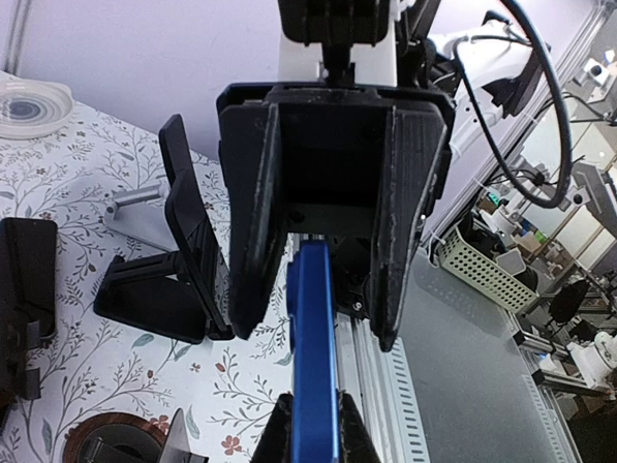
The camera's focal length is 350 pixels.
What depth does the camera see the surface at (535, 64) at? I'd estimate 332 millimetres.
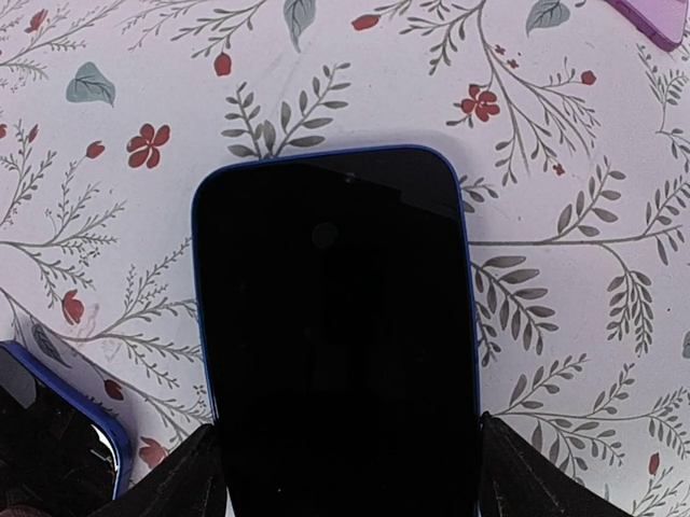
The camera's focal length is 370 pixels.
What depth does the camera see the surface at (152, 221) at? I'd estimate 102 millimetres.
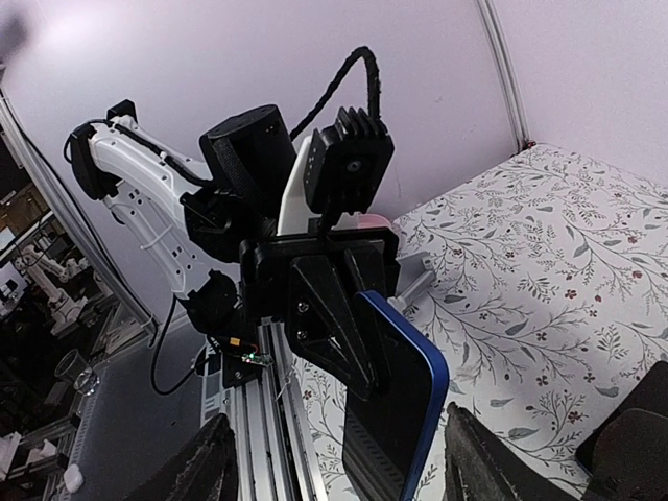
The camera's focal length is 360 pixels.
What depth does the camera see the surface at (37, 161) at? I'd estimate 546 millimetres.
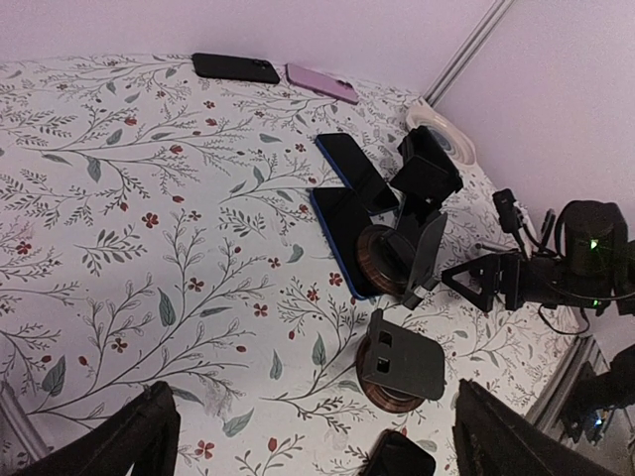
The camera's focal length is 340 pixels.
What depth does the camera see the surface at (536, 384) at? I'd estimate 398 millimetres.
